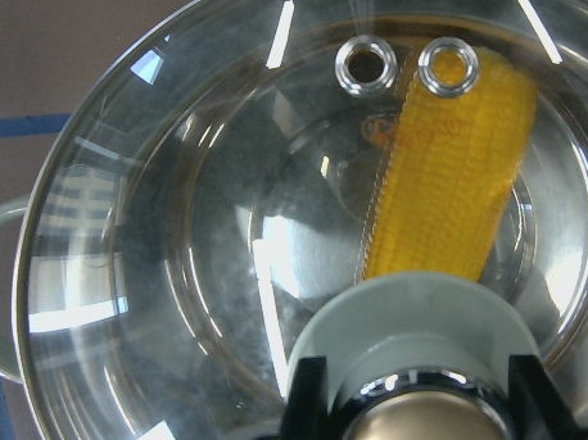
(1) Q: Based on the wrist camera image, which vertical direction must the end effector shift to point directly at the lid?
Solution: up
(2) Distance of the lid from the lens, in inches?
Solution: 9.4 inches
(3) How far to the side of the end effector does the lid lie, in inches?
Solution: left: 3.1 inches
